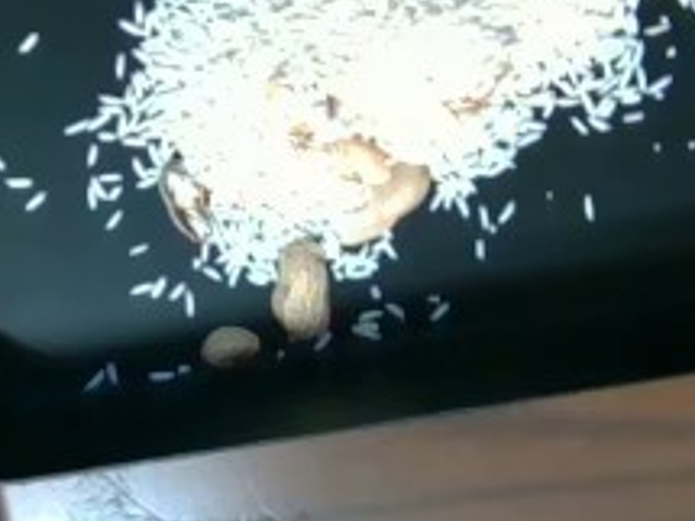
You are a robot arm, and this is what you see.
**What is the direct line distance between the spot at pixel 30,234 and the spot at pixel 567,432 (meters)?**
0.157 m.

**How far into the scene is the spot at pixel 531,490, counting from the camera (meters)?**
0.304 m.

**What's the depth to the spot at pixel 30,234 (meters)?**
0.276 m.

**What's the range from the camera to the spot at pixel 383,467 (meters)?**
0.299 m.

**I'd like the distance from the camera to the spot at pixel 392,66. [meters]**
0.277 m.

